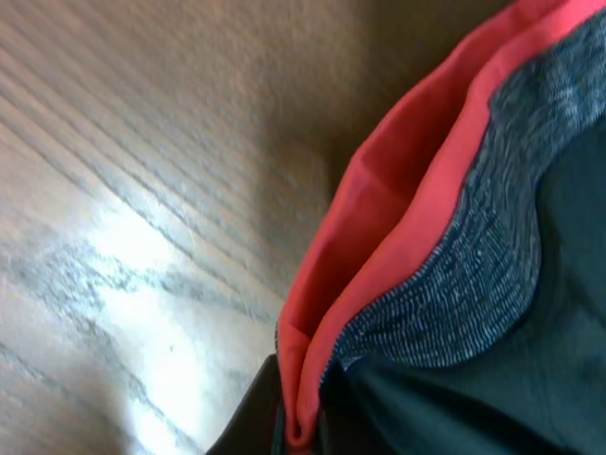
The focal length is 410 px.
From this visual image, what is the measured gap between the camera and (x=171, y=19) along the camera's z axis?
0.473 ft

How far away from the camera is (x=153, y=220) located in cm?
15.8

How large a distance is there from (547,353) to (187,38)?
203mm

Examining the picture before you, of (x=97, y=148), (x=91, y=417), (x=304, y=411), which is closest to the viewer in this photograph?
(x=304, y=411)

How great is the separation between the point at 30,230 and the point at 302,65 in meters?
0.121

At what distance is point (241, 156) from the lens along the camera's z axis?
15.7 centimetres

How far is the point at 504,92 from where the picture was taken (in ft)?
0.524

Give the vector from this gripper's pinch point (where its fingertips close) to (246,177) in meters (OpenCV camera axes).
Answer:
(-0.018, -0.053, 0.064)

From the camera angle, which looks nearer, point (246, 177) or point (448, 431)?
point (246, 177)

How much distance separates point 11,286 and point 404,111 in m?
0.166

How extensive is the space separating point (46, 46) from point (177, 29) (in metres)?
0.046

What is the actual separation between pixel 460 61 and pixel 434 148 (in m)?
0.033

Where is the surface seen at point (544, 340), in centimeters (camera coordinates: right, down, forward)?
(11.0, 5.1, 18.8)

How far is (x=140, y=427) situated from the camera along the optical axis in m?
0.177

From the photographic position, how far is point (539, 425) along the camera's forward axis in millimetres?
197

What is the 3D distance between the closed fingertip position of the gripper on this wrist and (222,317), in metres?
0.081

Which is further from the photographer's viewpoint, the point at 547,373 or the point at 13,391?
the point at 547,373

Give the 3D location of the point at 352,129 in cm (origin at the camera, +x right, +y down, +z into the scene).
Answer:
(1.9, -3.8, 16.0)

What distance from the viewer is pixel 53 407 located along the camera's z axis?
170 millimetres

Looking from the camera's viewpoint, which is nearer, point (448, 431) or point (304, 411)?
point (304, 411)

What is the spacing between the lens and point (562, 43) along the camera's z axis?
0.158m

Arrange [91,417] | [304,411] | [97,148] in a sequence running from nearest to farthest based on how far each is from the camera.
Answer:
1. [304,411]
2. [97,148]
3. [91,417]

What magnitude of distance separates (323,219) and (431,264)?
0.049m

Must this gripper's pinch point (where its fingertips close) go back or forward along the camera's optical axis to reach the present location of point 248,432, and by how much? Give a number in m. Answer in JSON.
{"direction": "back", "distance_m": 0.036}

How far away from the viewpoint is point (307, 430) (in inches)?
2.90

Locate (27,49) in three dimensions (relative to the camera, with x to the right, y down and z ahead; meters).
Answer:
(-0.097, -0.062, 0.140)

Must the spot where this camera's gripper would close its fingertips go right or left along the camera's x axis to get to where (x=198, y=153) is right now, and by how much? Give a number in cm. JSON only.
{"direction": "left", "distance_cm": 3.6}
